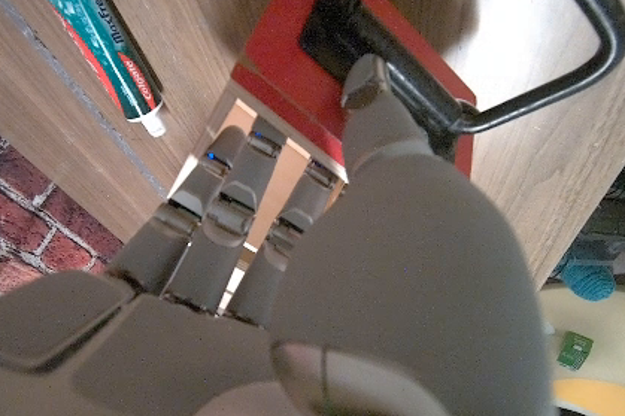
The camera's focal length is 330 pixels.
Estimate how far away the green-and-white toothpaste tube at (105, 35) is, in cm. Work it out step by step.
Physical size ≈ 3.7 cm
Edges: (82, 51), (124, 23)
Size in pixels = √((124 − 82)² + (51 − 23)²) = 50 px
Distance from the camera = focal length × physical size / size in pixels = 330 × 3.7 / 50 = 24.4 cm
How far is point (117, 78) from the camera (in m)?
0.264
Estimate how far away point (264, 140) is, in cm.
12.5
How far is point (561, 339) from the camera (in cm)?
137.9
